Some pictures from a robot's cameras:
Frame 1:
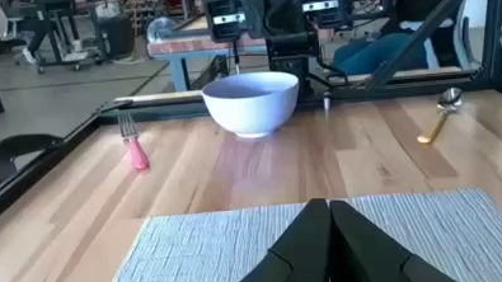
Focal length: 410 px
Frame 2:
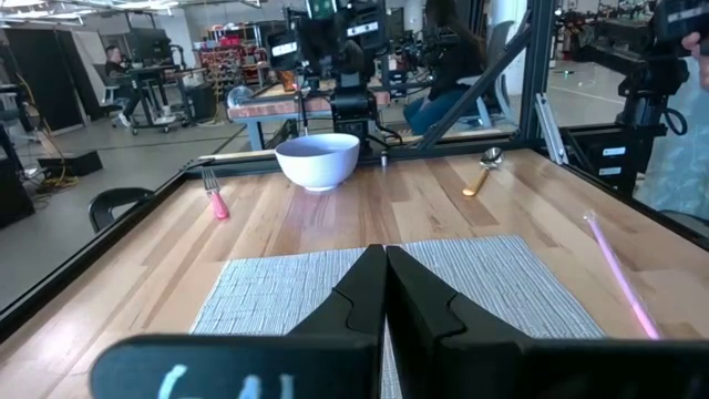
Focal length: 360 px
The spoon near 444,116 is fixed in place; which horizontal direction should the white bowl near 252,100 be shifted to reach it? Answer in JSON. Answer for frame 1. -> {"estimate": "right"}
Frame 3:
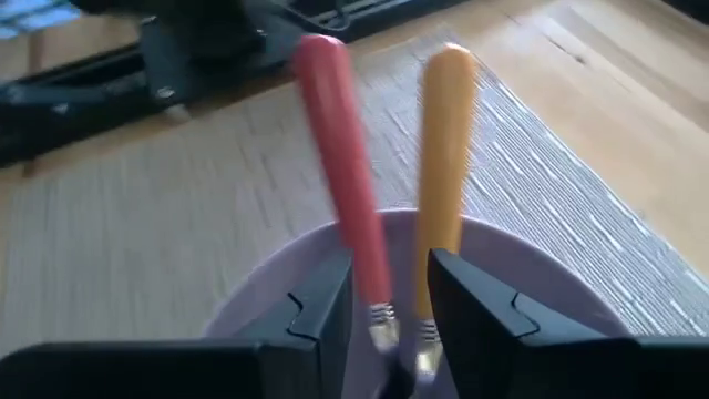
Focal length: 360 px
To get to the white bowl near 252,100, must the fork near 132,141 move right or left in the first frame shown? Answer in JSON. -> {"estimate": "right"}
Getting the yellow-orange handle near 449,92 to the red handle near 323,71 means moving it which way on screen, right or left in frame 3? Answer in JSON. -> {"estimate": "left"}
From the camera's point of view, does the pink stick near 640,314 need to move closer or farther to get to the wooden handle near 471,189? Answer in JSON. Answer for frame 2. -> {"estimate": "farther"}
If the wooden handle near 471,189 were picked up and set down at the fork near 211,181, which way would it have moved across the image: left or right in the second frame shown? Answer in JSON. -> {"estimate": "left"}
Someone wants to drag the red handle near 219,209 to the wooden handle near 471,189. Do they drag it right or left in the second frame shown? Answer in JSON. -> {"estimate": "right"}
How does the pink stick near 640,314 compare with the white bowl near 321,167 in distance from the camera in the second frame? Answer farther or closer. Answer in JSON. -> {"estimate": "closer"}
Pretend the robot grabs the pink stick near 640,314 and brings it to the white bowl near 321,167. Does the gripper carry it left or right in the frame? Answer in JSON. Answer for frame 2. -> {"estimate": "left"}
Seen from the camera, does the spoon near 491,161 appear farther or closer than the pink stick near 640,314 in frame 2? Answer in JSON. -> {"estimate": "farther"}
